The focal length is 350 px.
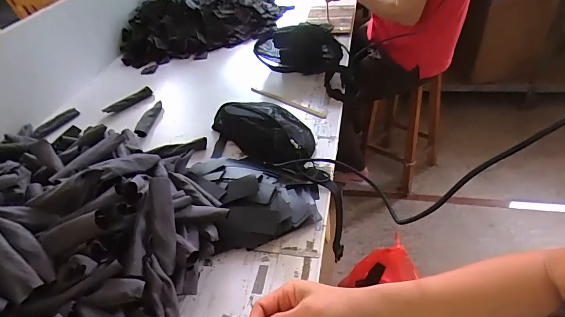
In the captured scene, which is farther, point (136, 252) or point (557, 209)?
point (557, 209)

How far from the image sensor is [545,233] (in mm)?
1406

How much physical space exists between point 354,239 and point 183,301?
1091mm

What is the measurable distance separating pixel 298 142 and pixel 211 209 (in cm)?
27.5

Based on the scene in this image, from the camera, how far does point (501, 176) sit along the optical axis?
162.6 cm

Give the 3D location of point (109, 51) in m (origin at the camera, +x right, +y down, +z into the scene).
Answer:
(-0.593, -0.367, 1.189)

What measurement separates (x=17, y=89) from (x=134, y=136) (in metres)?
0.659

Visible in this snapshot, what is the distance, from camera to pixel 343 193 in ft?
5.528

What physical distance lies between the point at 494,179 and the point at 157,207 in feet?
5.277

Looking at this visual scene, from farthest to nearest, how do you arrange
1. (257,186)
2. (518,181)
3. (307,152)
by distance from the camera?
(518,181), (307,152), (257,186)

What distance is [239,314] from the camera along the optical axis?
52.9cm

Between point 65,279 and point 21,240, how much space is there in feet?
0.299

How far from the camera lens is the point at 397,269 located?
1.219 meters

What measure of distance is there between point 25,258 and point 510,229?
1.631 metres

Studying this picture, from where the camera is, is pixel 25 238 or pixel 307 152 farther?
pixel 307 152

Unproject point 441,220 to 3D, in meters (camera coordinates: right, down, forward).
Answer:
(0.689, 0.269, 1.499)

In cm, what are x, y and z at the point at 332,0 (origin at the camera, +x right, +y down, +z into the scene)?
(17.9, -56.9, 124.9)

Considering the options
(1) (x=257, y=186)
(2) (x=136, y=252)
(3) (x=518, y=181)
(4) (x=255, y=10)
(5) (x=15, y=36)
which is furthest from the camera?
(3) (x=518, y=181)

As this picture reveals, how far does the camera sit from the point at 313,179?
0.704 metres

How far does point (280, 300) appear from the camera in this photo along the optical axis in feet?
1.225

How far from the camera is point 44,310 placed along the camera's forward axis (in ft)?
1.529

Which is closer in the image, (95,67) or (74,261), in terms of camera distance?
(74,261)

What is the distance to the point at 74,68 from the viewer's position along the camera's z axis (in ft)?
3.948
